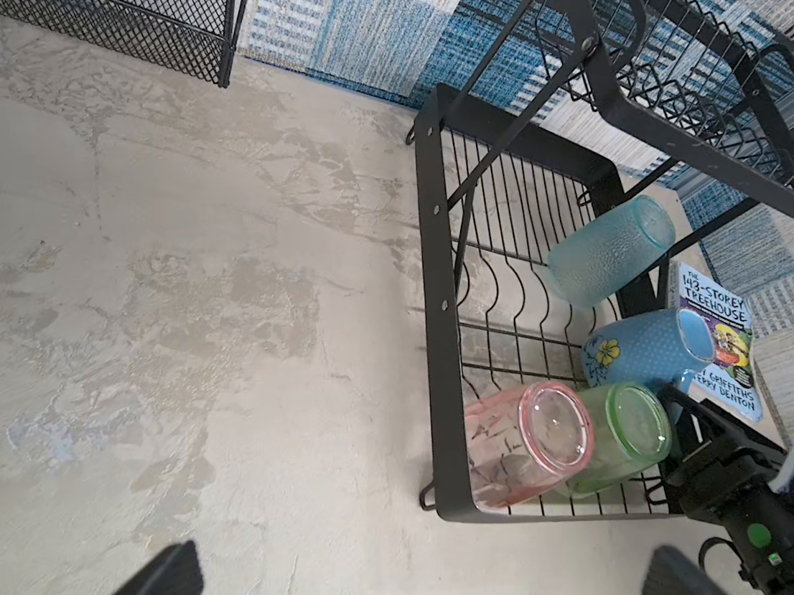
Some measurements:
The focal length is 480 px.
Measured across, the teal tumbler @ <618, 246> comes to 0.072 m.
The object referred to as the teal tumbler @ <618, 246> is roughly 0.139 m long.
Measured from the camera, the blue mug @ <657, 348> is 0.451 m away.
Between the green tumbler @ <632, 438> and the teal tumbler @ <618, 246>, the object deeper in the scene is the teal tumbler.
